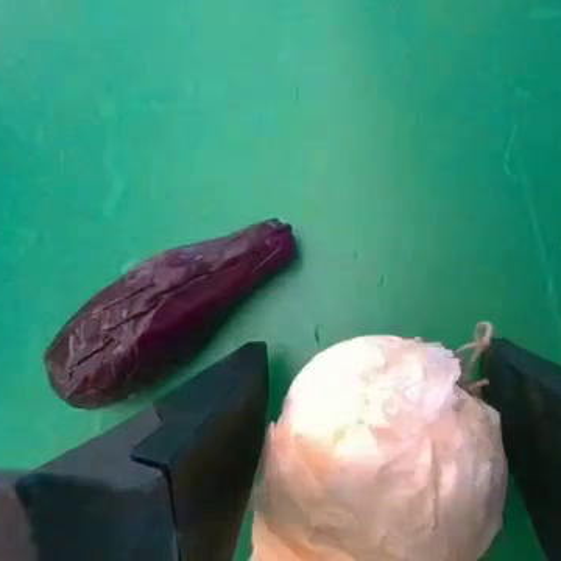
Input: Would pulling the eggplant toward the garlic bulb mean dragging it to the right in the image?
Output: yes
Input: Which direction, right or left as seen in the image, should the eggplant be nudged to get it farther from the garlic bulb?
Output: left
